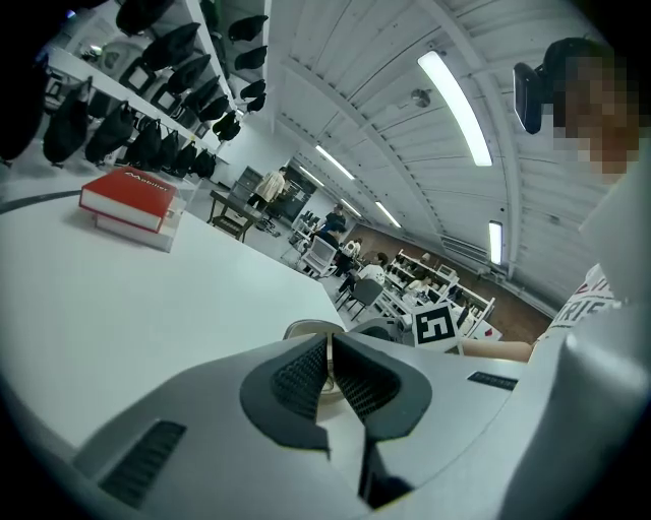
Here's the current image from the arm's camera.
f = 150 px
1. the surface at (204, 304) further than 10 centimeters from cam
yep
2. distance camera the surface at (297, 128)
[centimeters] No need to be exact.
Looks like 313 centimeters.
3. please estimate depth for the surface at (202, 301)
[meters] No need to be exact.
Roughly 0.22 meters from the viewpoint.
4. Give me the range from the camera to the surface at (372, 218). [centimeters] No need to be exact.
It's roughly 501 centimeters from the lens.
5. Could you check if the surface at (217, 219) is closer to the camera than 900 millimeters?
nope
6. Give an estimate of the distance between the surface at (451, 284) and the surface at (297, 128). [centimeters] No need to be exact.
That's roughly 527 centimeters.
